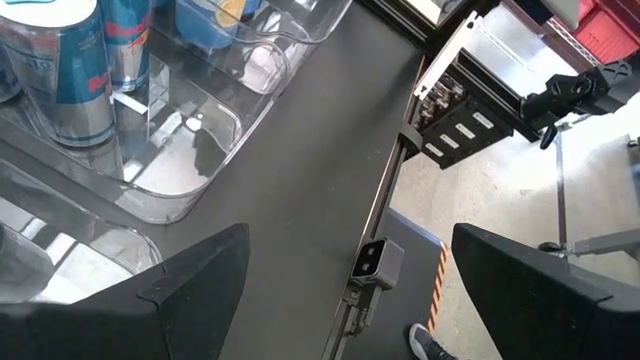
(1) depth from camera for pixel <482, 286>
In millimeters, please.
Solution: Close to 90 millimeters.
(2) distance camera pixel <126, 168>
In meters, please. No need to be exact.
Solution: Approximately 0.29 meters.
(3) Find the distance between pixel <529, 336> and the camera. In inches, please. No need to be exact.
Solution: Approximately 3 inches.
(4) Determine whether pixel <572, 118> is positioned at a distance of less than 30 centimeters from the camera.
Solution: no
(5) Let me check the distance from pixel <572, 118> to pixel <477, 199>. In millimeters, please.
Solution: roughly 1155 millimeters
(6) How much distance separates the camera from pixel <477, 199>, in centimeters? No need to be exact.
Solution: Looks like 168 centimeters.
